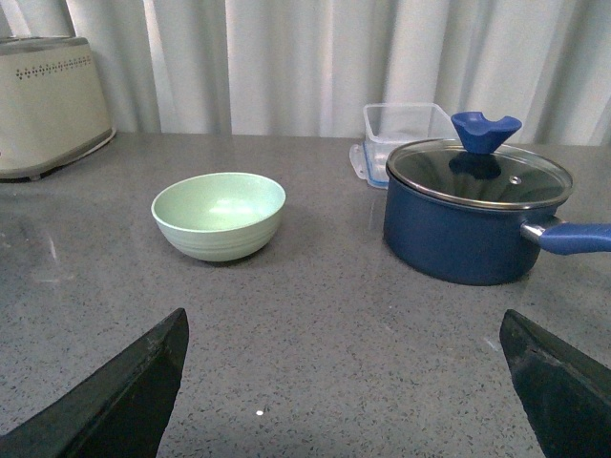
**which one closer to camera, the point at (463, 431) or the point at (5, 162)? Use a full sentence.**
Of the point at (463, 431) and the point at (5, 162), the shallower in depth is the point at (463, 431).

**Let me know how far beyond the point at (306, 422) the point at (411, 326) sits along the viewing direction. Roughly is fine. Use a full sentence.**
Behind the point at (306, 422), at a greater camera distance, sits the point at (411, 326), by 7 cm.

**The point at (388, 271) or the point at (72, 384), farther from camera? Use a full sentence.**
Between the point at (388, 271) and the point at (72, 384), the one lying at greater depth is the point at (388, 271).

**Estimate how far from the lens the point at (351, 152) is. Roughly is fine. Use a full sentence.**
The point at (351, 152) has a depth from the camera of 66 cm.

